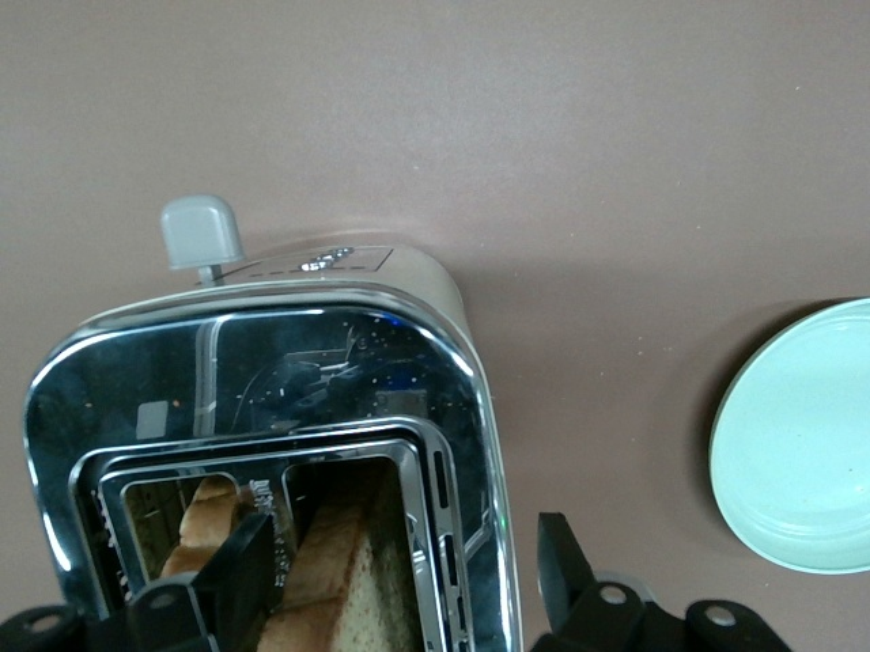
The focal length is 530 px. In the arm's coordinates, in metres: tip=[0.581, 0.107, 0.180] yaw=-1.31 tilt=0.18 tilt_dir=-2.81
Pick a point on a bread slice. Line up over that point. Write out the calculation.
Bread slice: pixel (348, 587)
Going straight down, the gripper lands at: (407, 516)
Error right in the image ≈ -0.017 m
Error up in the image ≈ -0.014 m
Image right, in the arm's axes = (cos(yaw), sin(yaw)) = (cos(-1.31), sin(-1.31)) = (0.258, -0.966)
Image up, in the arm's axes = (-sin(yaw), cos(yaw)) = (0.966, 0.258)
Move = error right · image right + error up · image up = -0.017 · (0.258, -0.966) + (-0.014) · (0.966, 0.258) = (-0.018, 0.013) m
Goal = tip + move = (0.581, 0.107) + (-0.018, 0.013) = (0.563, 0.120) m
Length of the move = √((-0.018)² + 0.013²) = 0.022 m
Lined up before the move (within 0.02 m)? 0.022 ≥ 0.02, so no
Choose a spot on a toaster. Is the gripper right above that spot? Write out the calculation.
Toaster: pixel (303, 363)
Going straight down, the gripper lands at: (407, 516)
Error right in the image ≈ -0.028 m
Error up in the image ≈ 0.054 m
Image right, in the arm's axes = (cos(yaw), sin(yaw)) = (cos(-1.31), sin(-1.31)) = (0.258, -0.966)
Image up, in the arm's axes = (-sin(yaw), cos(yaw)) = (0.966, 0.258)
Move = error right · image right + error up · image up = -0.028 · (0.258, -0.966) + 0.054 · (0.966, 0.258) = (0.045, 0.041) m
Goal = tip + move = (0.581, 0.107) + (0.045, 0.041) = (0.626, 0.148) m
Length of the move = √(0.045² + 0.041²) = 0.061 m
Lined up (within 0.02 m)? 0.061 ≥ 0.02, so no
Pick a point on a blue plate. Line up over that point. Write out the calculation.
Blue plate: pixel (790, 448)
Going straight down, the gripper lands at: (407, 516)
Error right in the image ≈ 0.255 m
Error up in the image ≈ -0.075 m (as if seen from straight overhead; perspective puts the point's pixel above the landing spot)
Image right, in the arm's axes = (cos(yaw), sin(yaw)) = (cos(-1.31), sin(-1.31)) = (0.258, -0.966)
Image up, in the arm's axes = (-sin(yaw), cos(yaw)) = (0.966, 0.258)
Move = error right · image right + error up · image up = 0.255 · (0.258, -0.966) + (-0.075) · (0.966, 0.258) = (-0.007, -0.266) m
Goal = tip + move = (0.581, 0.107) + (-0.007, -0.266) = (0.574, -0.159) m
Length of the move = √((-0.007)² + (-0.266)²) = 0.266 m
Lined up before the move (within 0.02 m)? 0.266 ≥ 0.02, so no
